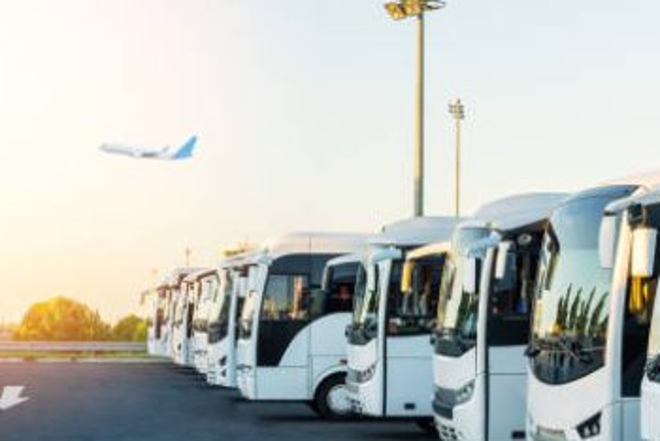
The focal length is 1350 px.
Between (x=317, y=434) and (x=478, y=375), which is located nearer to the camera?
(x=478, y=375)

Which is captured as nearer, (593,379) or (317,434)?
(593,379)

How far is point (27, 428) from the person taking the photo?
20439mm

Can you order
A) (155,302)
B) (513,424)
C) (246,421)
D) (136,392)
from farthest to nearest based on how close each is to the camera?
1. (155,302)
2. (136,392)
3. (246,421)
4. (513,424)

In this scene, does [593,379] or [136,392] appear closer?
[593,379]

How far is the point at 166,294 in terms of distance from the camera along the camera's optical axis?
43.9 metres

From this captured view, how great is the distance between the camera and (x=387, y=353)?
19.1 metres

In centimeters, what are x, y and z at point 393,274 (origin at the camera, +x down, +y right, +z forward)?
(77, 91, 1942)

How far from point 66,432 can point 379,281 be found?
16.7ft

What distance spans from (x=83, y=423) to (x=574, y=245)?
11705mm

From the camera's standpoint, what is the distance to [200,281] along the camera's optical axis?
3407 cm

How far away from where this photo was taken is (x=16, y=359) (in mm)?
50221

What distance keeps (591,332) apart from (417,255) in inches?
311

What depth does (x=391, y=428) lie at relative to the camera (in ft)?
70.5

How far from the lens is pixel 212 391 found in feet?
102

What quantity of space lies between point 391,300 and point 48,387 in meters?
14.3

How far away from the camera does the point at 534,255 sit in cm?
1462

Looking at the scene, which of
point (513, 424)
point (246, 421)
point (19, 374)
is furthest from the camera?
point (19, 374)

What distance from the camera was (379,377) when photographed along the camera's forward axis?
19.0m

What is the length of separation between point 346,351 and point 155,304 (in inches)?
1004

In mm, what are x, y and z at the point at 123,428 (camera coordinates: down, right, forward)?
(3172, -3143, 20576)

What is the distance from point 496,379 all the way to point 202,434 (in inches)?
264

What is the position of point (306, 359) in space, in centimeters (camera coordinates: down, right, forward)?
(231, -39, 2251)
